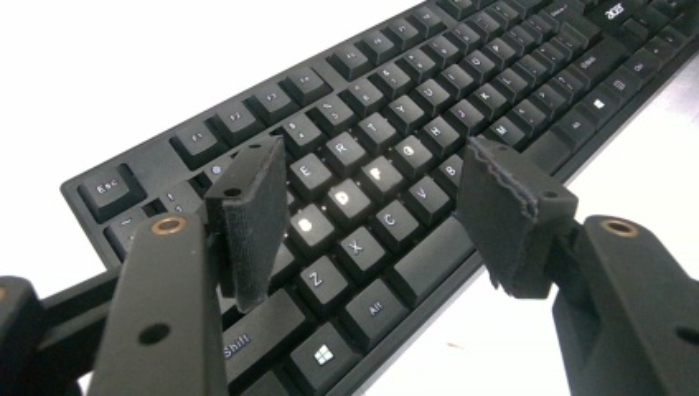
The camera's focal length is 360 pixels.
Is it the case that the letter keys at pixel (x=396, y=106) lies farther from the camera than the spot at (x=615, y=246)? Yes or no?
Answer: yes
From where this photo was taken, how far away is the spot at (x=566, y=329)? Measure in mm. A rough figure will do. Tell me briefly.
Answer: 72mm.
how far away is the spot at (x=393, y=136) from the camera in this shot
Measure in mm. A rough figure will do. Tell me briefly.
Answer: Maybe 161mm.
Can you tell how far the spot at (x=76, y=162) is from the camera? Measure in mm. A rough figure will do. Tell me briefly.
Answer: Roughly 159mm.
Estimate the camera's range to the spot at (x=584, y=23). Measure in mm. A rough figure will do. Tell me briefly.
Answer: About 217mm from the camera.
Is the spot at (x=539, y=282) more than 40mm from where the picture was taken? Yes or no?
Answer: yes
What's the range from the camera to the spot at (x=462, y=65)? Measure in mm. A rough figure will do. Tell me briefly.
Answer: Its depth is about 189mm.
